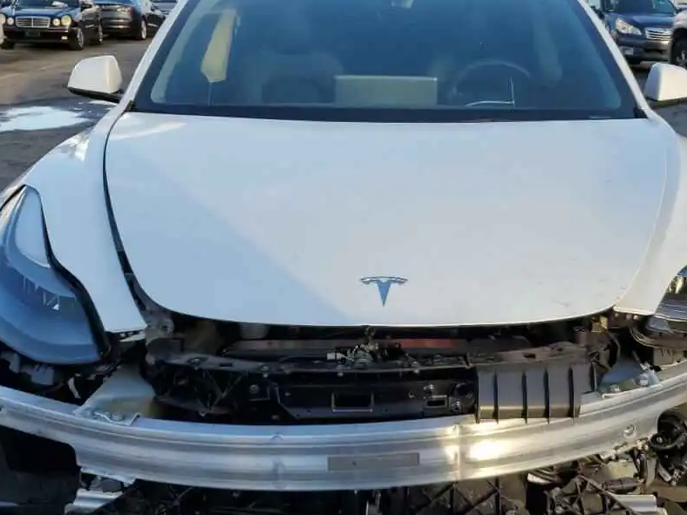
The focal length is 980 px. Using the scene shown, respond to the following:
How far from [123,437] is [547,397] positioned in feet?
2.96

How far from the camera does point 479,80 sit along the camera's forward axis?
347 centimetres

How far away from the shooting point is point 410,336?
2.19 meters

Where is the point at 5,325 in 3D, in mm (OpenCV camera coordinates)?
(-787, 159, 2315)

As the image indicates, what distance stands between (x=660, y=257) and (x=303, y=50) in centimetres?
171

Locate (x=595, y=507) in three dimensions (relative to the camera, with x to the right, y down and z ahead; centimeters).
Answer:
(58, 58, 222)

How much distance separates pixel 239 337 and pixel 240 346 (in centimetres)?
3

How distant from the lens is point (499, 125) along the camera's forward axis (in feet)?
10.1

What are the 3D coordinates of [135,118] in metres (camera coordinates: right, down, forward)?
(-0.67, -0.45, 3.20)

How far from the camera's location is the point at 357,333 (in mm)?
2169

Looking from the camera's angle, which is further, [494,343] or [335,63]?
[335,63]

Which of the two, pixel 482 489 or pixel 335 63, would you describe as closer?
pixel 482 489

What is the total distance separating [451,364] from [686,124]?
10.4m

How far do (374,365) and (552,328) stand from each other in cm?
44

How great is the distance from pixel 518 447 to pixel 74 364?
39.3 inches

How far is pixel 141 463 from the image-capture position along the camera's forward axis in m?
2.07

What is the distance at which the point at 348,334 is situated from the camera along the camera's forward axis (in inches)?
85.6

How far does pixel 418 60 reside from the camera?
3528 mm

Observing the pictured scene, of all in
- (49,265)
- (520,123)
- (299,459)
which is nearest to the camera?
(299,459)

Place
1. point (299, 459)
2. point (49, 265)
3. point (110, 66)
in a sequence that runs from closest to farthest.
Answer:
1. point (299, 459)
2. point (49, 265)
3. point (110, 66)

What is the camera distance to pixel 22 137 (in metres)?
10.4

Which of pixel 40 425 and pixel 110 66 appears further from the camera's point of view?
pixel 110 66

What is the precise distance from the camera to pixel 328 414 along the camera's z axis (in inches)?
82.1
